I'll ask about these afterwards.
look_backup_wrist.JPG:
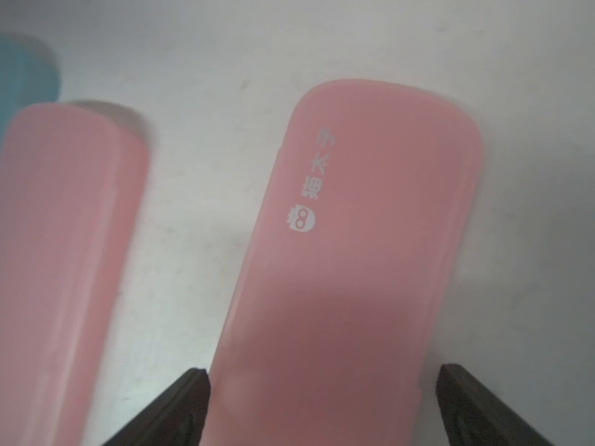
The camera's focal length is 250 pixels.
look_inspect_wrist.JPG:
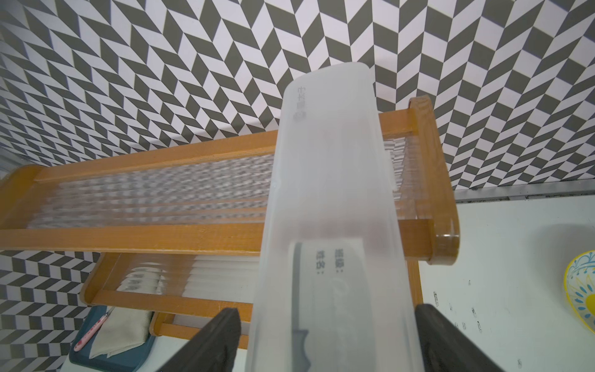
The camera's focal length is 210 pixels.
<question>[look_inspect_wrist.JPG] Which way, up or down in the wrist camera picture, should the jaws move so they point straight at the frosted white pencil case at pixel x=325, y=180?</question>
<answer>up</answer>
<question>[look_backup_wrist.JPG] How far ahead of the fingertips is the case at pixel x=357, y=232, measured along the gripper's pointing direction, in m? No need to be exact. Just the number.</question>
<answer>0.03</answer>
